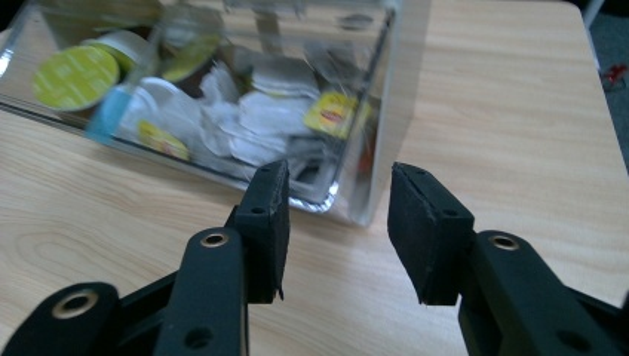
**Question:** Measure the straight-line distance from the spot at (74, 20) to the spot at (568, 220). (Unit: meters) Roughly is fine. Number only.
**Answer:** 0.37

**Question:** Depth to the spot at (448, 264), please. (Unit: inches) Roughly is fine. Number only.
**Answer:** 3

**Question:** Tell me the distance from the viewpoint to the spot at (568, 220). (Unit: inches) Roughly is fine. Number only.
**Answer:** 8

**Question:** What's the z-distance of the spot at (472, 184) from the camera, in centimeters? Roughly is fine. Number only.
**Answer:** 23

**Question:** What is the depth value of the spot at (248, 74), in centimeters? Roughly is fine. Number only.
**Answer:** 21

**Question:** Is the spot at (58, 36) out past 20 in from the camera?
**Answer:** no

